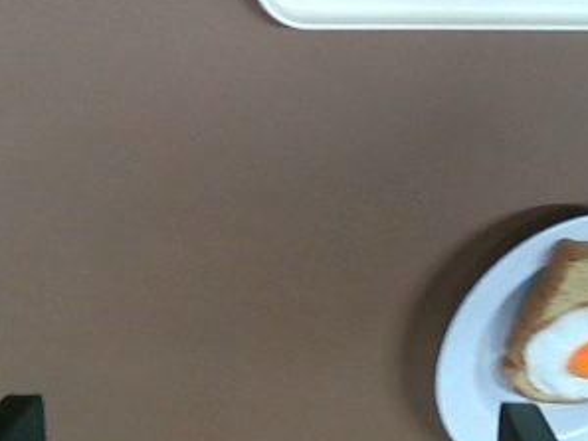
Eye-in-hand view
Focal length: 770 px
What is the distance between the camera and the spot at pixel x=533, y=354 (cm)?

I'd estimate 54.5 cm.

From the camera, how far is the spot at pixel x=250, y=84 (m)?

0.453 m.

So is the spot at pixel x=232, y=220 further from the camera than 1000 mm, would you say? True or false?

False.

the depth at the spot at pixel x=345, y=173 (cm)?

The camera is 49.2 cm from the spot at pixel x=345, y=173.

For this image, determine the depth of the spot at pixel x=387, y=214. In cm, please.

About 51.1 cm from the camera.

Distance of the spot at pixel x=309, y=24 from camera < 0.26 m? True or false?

False.

